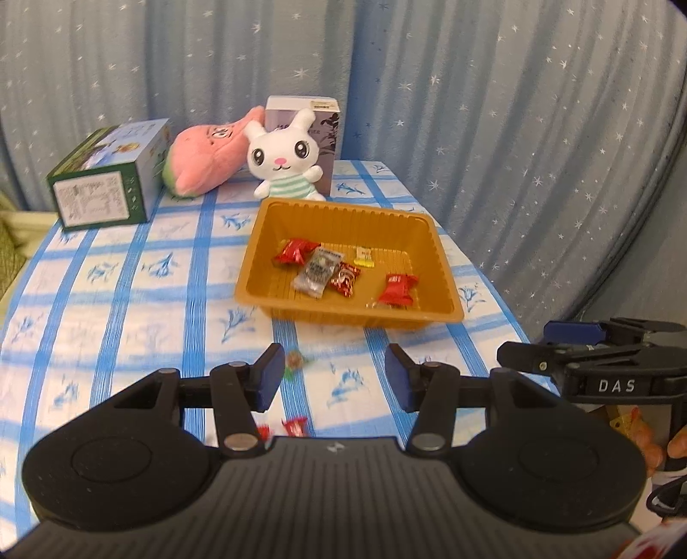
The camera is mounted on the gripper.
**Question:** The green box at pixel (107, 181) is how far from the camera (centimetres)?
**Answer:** 43.5 centimetres

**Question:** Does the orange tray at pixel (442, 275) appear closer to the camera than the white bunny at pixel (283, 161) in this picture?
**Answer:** Yes

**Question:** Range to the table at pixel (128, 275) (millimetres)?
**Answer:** 420 millimetres

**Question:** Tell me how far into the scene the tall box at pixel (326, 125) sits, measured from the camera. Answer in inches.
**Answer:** 21.4 inches

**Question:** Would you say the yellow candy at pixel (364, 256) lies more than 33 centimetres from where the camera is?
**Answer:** Yes

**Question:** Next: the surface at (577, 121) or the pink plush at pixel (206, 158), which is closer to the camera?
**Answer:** The pink plush at pixel (206, 158)

